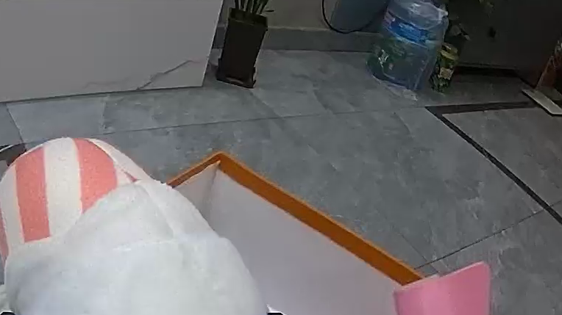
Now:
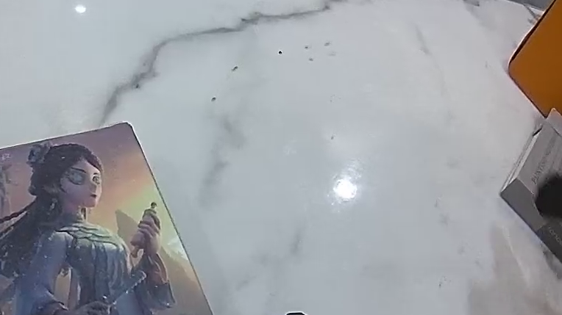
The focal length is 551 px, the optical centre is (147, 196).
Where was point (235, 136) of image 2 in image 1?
out of view
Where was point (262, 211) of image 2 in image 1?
out of view
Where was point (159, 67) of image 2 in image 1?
out of view
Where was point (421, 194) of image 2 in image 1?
out of view
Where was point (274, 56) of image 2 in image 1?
out of view
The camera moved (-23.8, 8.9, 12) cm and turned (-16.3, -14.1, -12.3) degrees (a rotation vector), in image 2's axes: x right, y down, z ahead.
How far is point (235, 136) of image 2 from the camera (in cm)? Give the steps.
Match in image 1: out of view, so can't triangulate
Depth by eye ≈ 22.1 cm
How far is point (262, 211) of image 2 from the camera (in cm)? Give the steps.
Match in image 1: out of view, so can't triangulate
Depth by eye ≈ 20.3 cm
